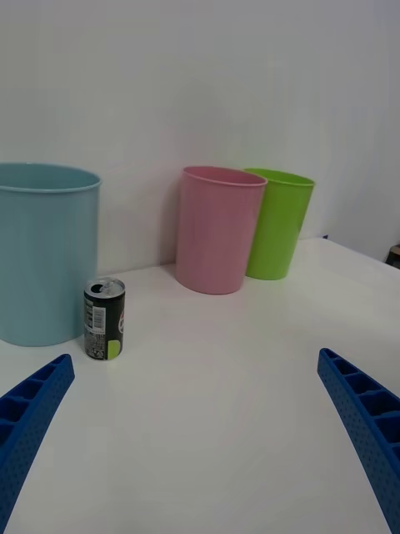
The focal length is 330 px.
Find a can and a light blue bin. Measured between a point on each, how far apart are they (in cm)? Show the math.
Can: at (105, 319), depth: about 41.5 cm
Light blue bin: at (41, 250), depth: about 39.4 cm
Offset in the image plane: about 11.2 cm
Depth offset = 41.5 - 39.4 = 2.1 cm
Total distance = sqrt(offset in the image plane^2 + depth offset^2) = sqrt(11.2^2 + 2.1^2) = 11.4 cm
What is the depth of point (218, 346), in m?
0.497
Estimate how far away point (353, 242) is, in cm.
115.0
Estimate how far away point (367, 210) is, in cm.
111.9
